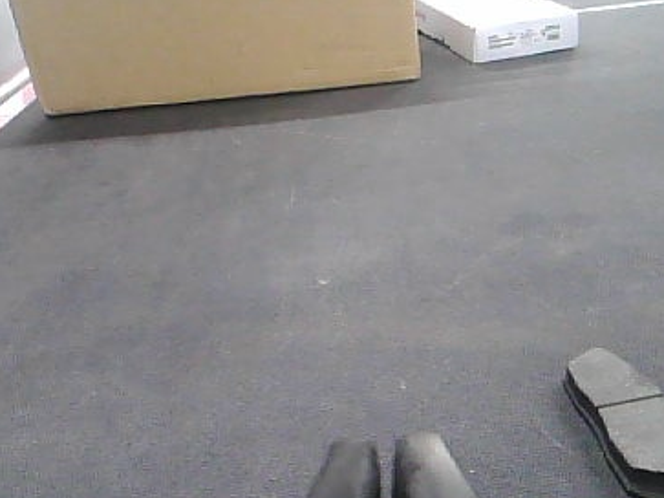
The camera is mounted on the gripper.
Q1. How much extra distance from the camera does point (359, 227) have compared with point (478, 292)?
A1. 0.122 meters

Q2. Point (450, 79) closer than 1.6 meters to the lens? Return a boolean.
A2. true

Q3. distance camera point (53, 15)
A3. 1.066 meters

